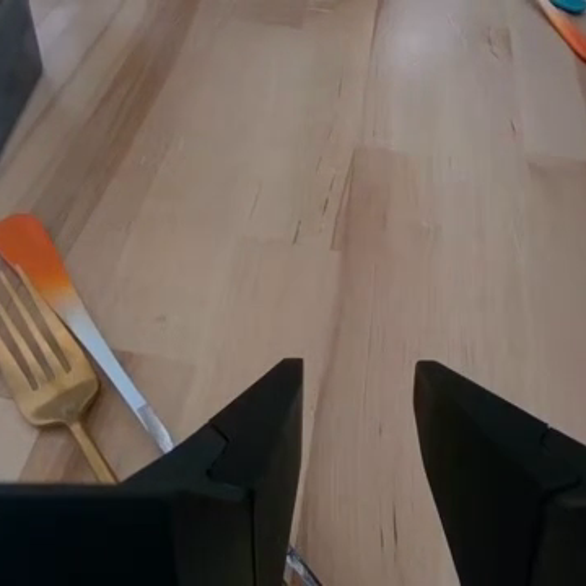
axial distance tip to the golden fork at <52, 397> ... 0.06 m.
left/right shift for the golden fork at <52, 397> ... Left: 0.10 m.
